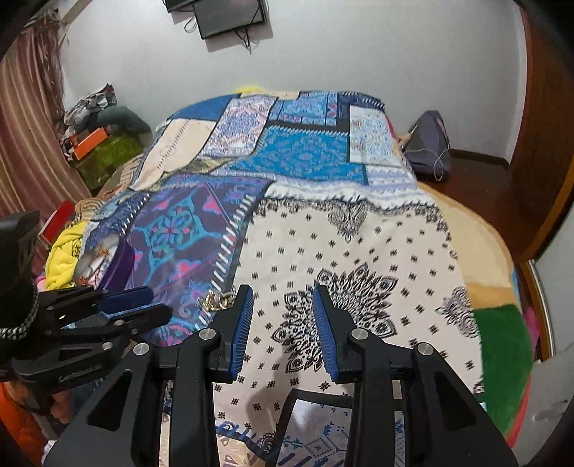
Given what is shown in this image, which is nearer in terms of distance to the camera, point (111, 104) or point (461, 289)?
point (461, 289)

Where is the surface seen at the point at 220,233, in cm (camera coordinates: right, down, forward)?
(-6.6, -0.5, 24.1)

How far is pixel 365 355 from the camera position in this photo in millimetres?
64

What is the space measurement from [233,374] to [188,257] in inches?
7.68

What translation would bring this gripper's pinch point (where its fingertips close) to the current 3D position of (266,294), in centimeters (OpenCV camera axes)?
(-1.4, 1.8, 8.0)

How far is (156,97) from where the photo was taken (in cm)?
121.2

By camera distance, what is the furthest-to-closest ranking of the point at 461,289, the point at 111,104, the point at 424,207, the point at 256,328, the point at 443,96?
1. the point at 111,104
2. the point at 443,96
3. the point at 424,207
4. the point at 256,328
5. the point at 461,289

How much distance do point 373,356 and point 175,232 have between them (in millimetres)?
257

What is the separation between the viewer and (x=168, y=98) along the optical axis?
4.015 feet

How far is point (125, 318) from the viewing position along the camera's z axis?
126 mm

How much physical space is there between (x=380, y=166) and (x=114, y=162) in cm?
169.4

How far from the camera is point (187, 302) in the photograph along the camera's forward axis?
211 millimetres

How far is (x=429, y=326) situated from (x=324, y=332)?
85mm

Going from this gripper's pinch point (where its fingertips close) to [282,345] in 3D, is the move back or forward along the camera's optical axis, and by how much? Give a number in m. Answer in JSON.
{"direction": "forward", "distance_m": 0.036}

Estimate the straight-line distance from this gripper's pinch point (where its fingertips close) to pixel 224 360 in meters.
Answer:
0.065

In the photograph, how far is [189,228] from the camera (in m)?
0.253

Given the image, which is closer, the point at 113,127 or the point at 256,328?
the point at 256,328

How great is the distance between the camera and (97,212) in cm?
42.3

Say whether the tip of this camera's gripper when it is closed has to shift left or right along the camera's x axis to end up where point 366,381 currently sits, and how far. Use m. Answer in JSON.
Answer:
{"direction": "right", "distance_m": 0.025}

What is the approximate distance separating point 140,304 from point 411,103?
5.274 ft

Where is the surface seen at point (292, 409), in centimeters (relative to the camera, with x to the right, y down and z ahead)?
(0.8, 10.7, 10.8)

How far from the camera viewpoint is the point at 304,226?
0.762 feet

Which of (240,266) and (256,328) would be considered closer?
(256,328)

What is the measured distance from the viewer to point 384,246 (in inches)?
7.07

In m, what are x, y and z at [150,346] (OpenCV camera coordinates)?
(-0.048, 0.041, 0.066)

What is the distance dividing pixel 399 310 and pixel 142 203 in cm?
38.6

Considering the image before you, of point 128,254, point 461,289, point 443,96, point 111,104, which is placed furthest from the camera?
point 111,104
